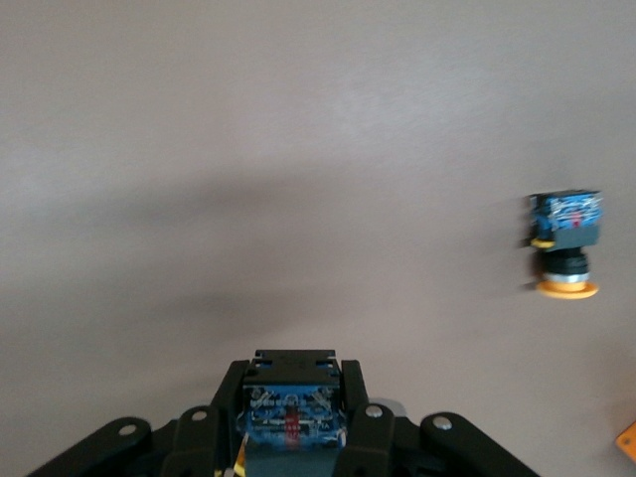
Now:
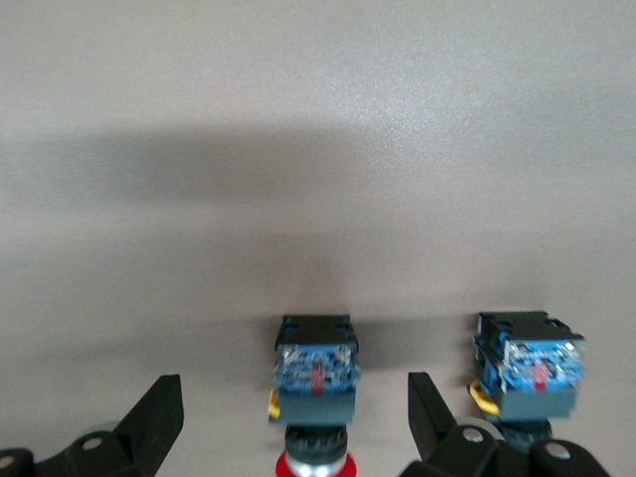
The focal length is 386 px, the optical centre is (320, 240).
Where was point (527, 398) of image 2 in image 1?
[569, 233]
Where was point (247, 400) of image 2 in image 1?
[390, 271]
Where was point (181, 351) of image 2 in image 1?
[348, 241]
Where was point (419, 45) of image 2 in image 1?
[479, 35]
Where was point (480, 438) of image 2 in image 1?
on the gripper
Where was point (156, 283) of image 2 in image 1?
[332, 197]
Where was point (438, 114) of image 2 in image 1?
[493, 74]
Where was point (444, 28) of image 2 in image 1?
[492, 24]
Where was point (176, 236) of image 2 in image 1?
[344, 165]
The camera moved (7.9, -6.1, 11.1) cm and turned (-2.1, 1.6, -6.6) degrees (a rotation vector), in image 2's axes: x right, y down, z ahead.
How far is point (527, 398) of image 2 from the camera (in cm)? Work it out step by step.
Match in image 1: (569, 233)
Lens distortion: small
Without the rotation = (569, 233) rotated by (2.1, -1.6, 6.6) degrees = (554, 247)
Parallax in y = 247 - 398 = -151 px
Pixels from centre = 247 - 240 = 7 px
Depth = (focal length × move down - pixels from centre × move ahead) / parallax = (386 × (-6.1) - 7 × 11.1) / (-151) = (-2354.6 - 77.7) / (-151) = -2432.3 / (-151) = 16.1 cm
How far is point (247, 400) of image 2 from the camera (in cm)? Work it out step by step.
Match in image 1: (390, 271)
Lens distortion: small
Without the rotation = (390, 271) rotated by (2.1, -1.6, 6.6) degrees = (376, 264)
Parallax in y = 264 - 400 = -136 px
Pixels from centre = 264 - 240 = 24 px
Depth = (focal length × move down - pixels from centre × move ahead) / parallax = (386 × (-6.1) - 24 × 11.1) / (-136) = (-2354.6 - 266.4) / (-136) = -2621 / (-136) = 19.3 cm
